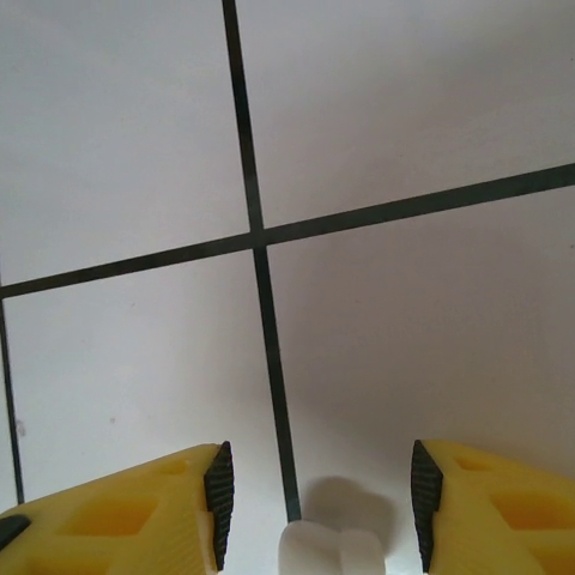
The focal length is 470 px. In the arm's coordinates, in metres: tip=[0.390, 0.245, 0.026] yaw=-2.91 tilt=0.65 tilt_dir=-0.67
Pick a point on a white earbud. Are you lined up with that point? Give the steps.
White earbud: pixel (330, 549)
Where the gripper would land if lowered straight down: (347, 447)
Error right in the picture ~ -0.003 m
Error up in the picture ~ -0.020 m
Picture right, in the arm's axes = (cos(yaw), sin(yaw)) = (cos(-2.91), sin(-2.91)) = (-0.973, -0.230)
Picture up, in the arm's axes = (-sin(yaw), cos(yaw)) = (0.230, -0.973)
Move = error right * picture right + error up * picture up = -0.003 * (-0.973, -0.230) + (-0.020) * (0.230, -0.973) = (-0.002, 0.020) m
Goal = tip + move = (0.390, 0.245) + (-0.002, 0.020) = (0.388, 0.265) m
Length of the move = sqrt((-0.002)**2 + 0.020**2) = 0.02010 m
Lined up (within 0.02 m)? 0.02010 >= 0.02, so no
